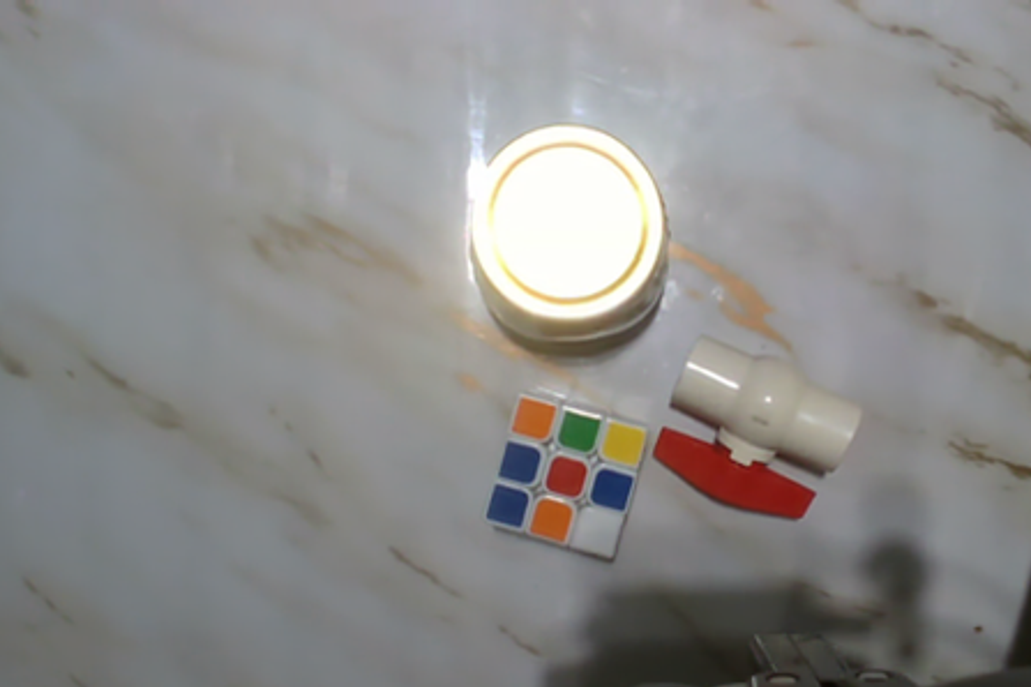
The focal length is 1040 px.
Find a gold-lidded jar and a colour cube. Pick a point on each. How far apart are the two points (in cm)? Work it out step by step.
Gold-lidded jar: pixel (568, 231), depth ≈ 37.9 cm
Colour cube: pixel (568, 471), depth ≈ 41.4 cm
Gap across the image ≈ 8.9 cm
Depth gap = 41.4 − 37.9 = 3.5 cm
Straight-line distance = √(gap across the image² + depth gap²) = √(8.9² + 3.5²) = 9.6 cm
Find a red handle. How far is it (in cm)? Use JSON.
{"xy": [736, 476], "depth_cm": 45.7}
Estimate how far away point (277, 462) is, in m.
0.465
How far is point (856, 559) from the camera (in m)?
0.472
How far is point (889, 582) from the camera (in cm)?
47.2
